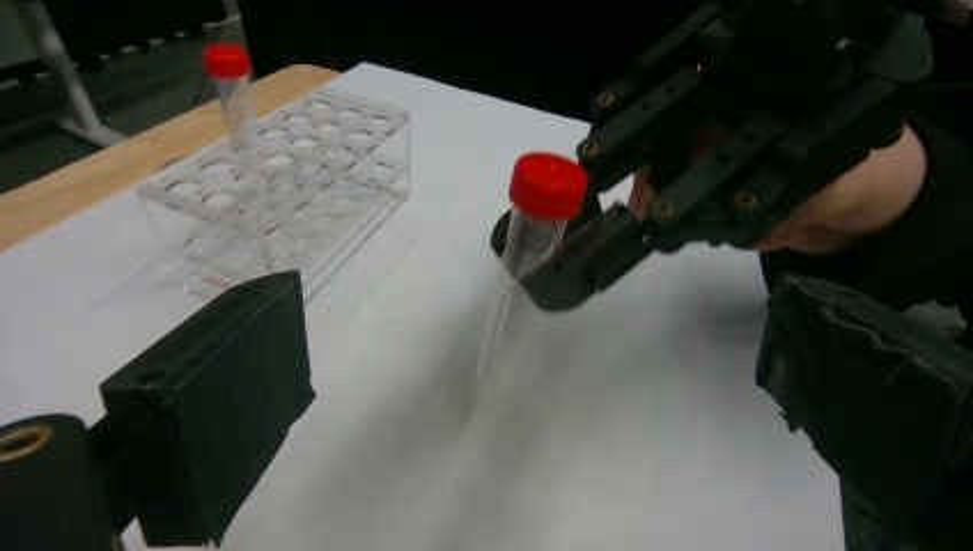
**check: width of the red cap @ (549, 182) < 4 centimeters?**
Yep

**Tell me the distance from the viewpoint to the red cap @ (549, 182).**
Approx. 5.2 inches

